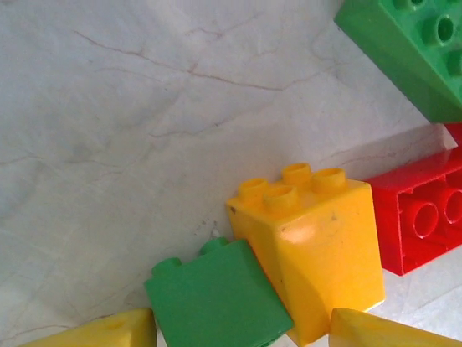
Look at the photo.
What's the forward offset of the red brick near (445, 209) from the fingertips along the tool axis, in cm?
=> 3.7 centimeters
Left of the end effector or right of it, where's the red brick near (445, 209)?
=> right
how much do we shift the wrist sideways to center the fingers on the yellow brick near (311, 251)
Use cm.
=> right 1.8 centimeters
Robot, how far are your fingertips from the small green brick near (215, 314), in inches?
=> 0.4 inches
